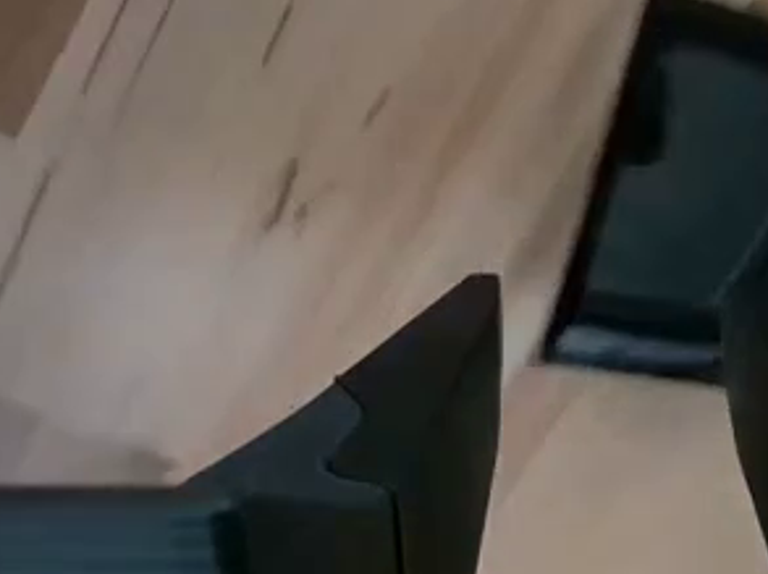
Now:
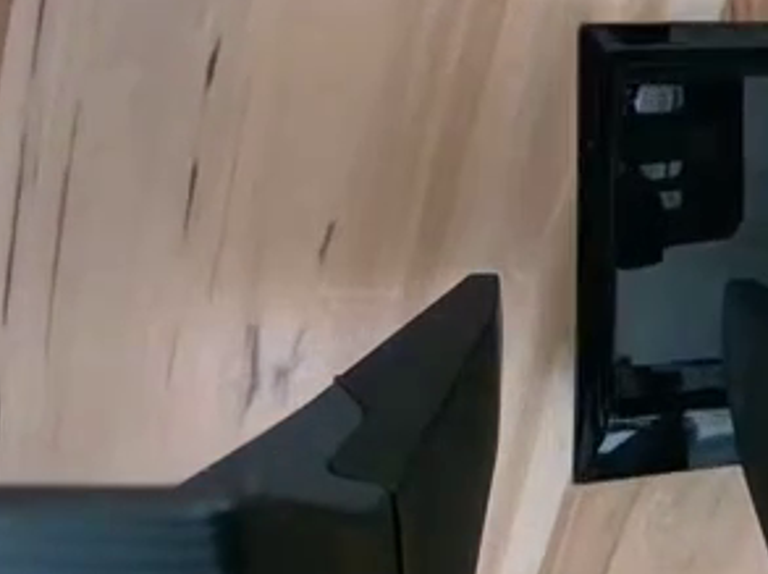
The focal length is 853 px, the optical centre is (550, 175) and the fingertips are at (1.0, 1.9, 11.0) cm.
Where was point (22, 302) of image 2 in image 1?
[104, 81]
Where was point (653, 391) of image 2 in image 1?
[622, 313]
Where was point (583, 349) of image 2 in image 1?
[572, 267]
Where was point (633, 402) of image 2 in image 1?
[602, 317]
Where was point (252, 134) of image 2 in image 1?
out of view
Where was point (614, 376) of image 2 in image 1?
[586, 291]
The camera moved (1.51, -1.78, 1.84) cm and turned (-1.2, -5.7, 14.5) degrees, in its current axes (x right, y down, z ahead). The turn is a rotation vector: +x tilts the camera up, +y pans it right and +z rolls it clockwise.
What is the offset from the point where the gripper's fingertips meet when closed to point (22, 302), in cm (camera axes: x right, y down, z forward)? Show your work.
Match in image 1: (104, 81)
Lens distortion: small
Without the rotation = (104, 81) rotated by (1.2, 5.7, -14.5) degrees = (195, 167)
Disparity in x = 195 − 22 = 173 px
Pixels from centre = 195 − 550 = -355 px
Depth = (focal length × move right − pixels from centre × move ahead) / disparity = (853 × 1.51 − (-355) × 1.84) / 173 = (1288.03 − (-653.2)) / 173 = 1941.23 / 173 = 11.2 cm
Right of the camera = (x − centre x) × depth / focal length = (22 − 550) × 11.2 / 853 = -6.9 cm
Down from the camera = (y − centre y) × depth / focal length = (302 − 175) × 11.2 / 853 = 1.7 cm
Offset = (right, down, depth) − fingertips = (-6.9, 1.7, 11.2) − (1.0, 1.9, 11.0) = (-7.9, -0.2, 0.2) cm
Between the fingers? no
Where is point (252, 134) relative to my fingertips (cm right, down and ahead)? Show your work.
Match in image 1: out of view, so can't triangulate
Depth ≈ 11.1 cm
Right of the camera = (x − centre x) × depth / focal length = (252 − 550) × 11.1 / 853 = -3.9 cm
Down from the camera = (y − centre y) × depth / focal length = (134 − 175) × 11.1 / 853 = -0.5 cm
Offset = (right, down, depth) − fingertips = (-3.9, -0.5, 11.1) − (1.0, 1.9, 11.0) = (-4.9, -2.4, 0.1) cm
Between the fingers? no
